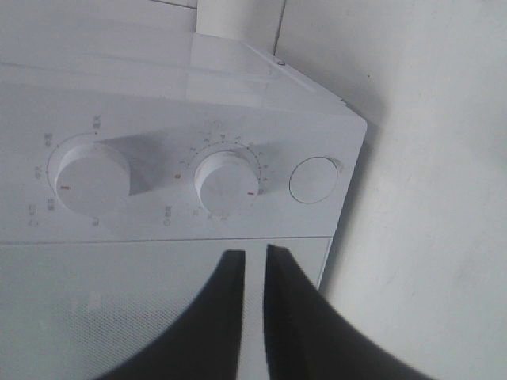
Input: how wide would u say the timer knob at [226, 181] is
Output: 3.5 cm.
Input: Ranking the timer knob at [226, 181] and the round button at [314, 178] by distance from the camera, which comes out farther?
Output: The round button.
